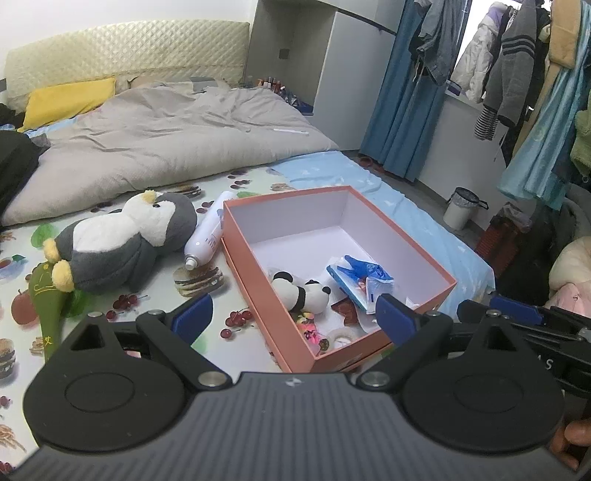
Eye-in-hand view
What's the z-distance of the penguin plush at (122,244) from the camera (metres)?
0.409 m.
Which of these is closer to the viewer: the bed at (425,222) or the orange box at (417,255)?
The orange box.
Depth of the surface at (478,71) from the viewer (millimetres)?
1128 mm.
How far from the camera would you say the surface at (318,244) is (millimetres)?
650 mm.
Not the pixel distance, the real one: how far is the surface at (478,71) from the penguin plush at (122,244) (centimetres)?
180.5 cm.
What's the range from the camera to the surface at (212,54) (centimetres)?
165.0 cm.
